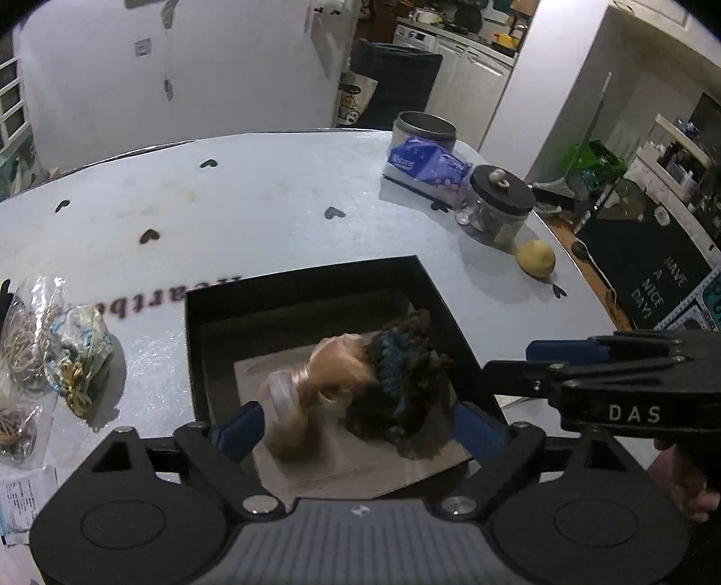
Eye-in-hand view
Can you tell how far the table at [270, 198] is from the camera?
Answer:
Close to 15.9 inches.
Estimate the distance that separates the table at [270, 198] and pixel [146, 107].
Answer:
Looks like 34.6 inches.
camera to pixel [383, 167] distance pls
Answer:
19.4 inches from the camera.
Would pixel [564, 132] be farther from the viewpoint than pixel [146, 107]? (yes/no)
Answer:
Yes.
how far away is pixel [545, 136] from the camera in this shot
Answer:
Its depth is about 50.7 inches.
